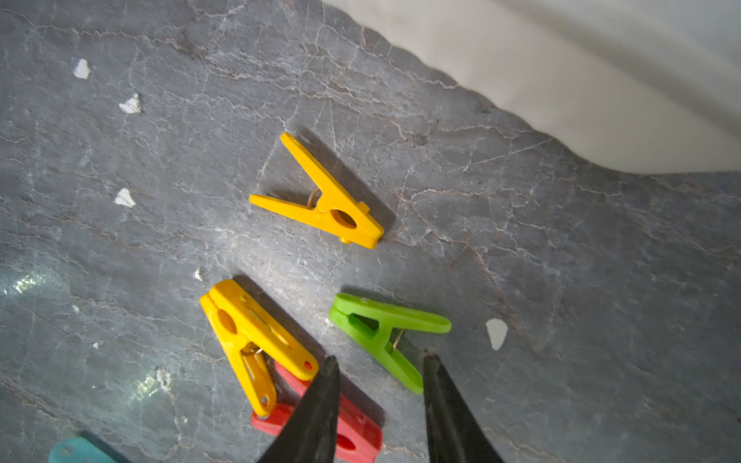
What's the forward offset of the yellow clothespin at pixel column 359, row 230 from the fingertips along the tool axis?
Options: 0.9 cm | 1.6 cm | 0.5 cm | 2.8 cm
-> 2.8 cm
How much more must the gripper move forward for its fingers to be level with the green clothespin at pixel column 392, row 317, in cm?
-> 1.6 cm
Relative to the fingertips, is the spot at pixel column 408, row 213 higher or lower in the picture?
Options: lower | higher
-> higher
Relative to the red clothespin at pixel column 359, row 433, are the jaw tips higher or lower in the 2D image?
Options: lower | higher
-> higher
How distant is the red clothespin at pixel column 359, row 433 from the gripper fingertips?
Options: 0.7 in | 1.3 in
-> 1.3 in
